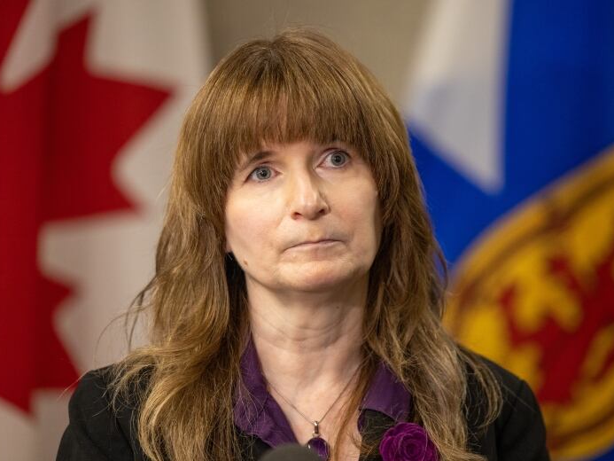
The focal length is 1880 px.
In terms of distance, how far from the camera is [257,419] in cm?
301

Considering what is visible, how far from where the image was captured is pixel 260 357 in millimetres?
3172

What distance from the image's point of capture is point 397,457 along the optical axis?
2.95 metres

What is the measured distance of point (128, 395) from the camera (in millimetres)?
3098

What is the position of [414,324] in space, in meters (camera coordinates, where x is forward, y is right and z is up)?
(3.32, 0.19, -0.17)

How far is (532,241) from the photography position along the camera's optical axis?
5.30 m

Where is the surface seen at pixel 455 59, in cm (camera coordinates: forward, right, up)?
(544, 43, 49)

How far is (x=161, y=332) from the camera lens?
328cm

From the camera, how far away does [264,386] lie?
3.11 meters

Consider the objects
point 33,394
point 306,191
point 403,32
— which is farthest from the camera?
point 403,32

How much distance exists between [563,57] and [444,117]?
38cm

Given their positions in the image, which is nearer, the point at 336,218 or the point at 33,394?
the point at 336,218

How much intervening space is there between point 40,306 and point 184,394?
1.91 meters

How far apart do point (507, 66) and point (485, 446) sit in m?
2.36

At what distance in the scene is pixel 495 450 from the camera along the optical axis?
3.24 metres

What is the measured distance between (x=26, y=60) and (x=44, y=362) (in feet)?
2.57

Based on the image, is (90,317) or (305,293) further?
(90,317)

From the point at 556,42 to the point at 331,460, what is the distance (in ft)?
8.50

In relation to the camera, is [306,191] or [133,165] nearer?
[306,191]

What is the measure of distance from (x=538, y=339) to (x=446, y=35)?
931 millimetres

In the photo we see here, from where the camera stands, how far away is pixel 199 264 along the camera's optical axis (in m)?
3.21

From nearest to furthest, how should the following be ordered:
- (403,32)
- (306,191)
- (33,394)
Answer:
(306,191) < (33,394) < (403,32)

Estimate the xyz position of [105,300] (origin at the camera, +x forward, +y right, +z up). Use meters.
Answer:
(5.09, -0.54, -0.19)
